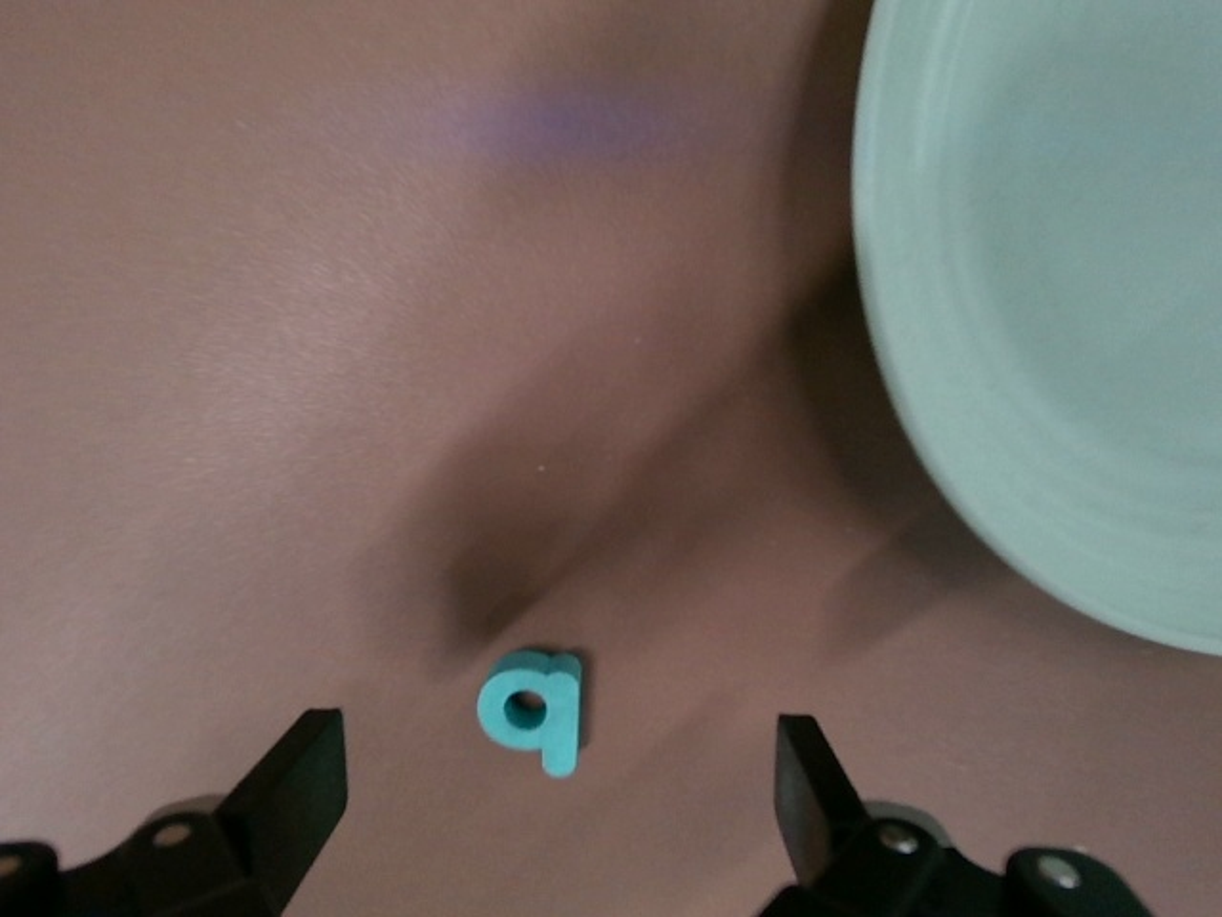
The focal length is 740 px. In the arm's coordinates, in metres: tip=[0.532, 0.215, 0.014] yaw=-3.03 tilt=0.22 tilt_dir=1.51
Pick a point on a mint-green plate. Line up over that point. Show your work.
Mint-green plate: pixel (1037, 157)
Where the gripper would land: (571, 693)
Gap right in the image ≈ 0.089 m
Gap up in the image ≈ 0.118 m
Image right, in the arm's axes = (cos(yaw), sin(yaw)) = (cos(-3.03), sin(-3.03)) = (-0.994, -0.111)
Image up, in the arm's axes = (-sin(yaw), cos(yaw)) = (0.111, -0.994)
Move = gap right × image right + gap up × image up = 0.089 × (-0.994, -0.111) + 0.118 × (0.111, -0.994) = (-0.075, -0.127) m
Target = tip + move = (0.532, 0.215) + (-0.075, -0.127) = (0.457, 0.088) m
Distance to move = √((-0.075)² + (-0.127)²) = 0.147 m
Lined up already (within 0.02 m)? 0.147 ≥ 0.02, so no
